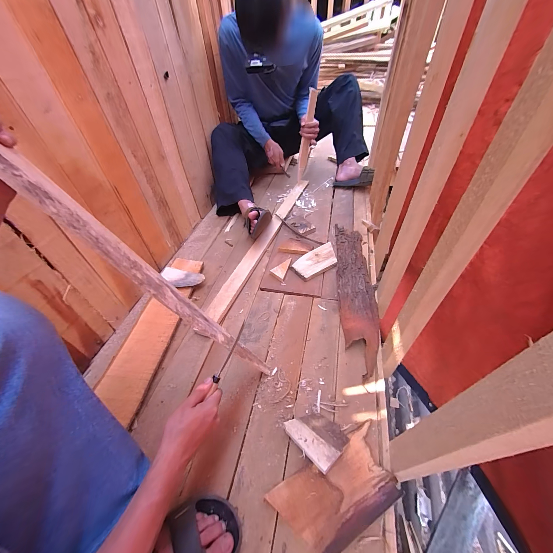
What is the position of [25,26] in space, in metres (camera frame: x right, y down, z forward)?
(-0.459, -0.458, 0.439)

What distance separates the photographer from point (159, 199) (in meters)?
0.81

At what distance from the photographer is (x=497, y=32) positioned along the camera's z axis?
0.33 m

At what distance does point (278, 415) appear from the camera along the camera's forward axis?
0.52 m

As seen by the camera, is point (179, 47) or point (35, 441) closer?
point (35, 441)

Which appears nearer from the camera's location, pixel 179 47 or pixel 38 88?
pixel 38 88

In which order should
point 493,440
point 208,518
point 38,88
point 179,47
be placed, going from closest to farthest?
point 493,440, point 208,518, point 38,88, point 179,47

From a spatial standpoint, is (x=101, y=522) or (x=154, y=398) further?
(x=154, y=398)

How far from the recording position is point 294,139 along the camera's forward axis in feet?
4.52

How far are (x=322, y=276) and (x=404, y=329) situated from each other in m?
0.35

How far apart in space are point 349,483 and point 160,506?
311 mm

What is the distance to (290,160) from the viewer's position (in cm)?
145.5

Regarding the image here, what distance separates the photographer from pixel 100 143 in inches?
24.03

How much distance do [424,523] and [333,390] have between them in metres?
0.69

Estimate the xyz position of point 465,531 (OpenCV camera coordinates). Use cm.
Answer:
(53.0, 71.6, 67.3)

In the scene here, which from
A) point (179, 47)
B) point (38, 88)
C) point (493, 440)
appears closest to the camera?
point (493, 440)

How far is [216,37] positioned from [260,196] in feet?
2.17

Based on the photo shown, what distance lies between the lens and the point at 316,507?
1.334 feet

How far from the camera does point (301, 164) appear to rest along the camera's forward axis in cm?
117.6

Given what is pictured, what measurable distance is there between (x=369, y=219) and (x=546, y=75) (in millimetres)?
837

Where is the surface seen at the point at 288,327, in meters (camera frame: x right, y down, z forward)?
(0.034, 0.142, 0.669)

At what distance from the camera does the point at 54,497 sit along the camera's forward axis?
269 millimetres

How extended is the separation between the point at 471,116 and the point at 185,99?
90.3 centimetres
